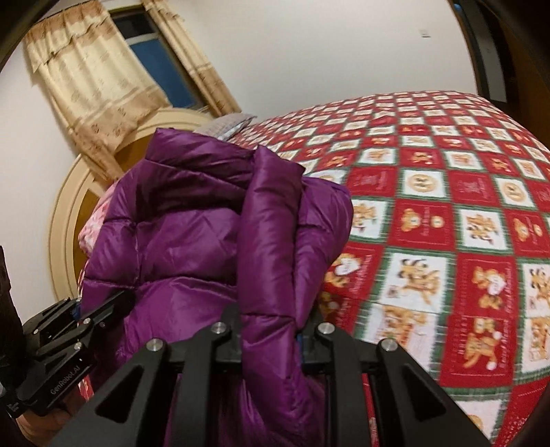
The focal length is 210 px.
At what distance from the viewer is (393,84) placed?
1153mm

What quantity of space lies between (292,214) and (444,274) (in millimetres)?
187

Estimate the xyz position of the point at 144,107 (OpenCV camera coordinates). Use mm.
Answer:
(-864, -884, 1074)

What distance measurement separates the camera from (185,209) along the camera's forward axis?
0.151 meters

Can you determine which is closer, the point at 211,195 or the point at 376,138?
the point at 211,195

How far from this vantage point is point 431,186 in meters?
0.247

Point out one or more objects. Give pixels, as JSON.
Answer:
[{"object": "cream headboard", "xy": [69, 224]}]

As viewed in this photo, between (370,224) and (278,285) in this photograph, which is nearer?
(278,285)

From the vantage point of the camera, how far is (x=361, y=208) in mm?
284

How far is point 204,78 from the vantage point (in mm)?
1398

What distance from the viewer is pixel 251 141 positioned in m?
0.910

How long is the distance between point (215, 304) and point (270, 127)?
1072mm

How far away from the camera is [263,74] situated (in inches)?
56.48

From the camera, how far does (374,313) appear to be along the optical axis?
0.572 feet

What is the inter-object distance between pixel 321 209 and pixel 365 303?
128 mm

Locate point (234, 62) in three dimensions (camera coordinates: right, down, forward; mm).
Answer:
(-304, -1531, 1382)

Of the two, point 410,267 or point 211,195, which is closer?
point 211,195

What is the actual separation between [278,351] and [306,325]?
0.057 ft
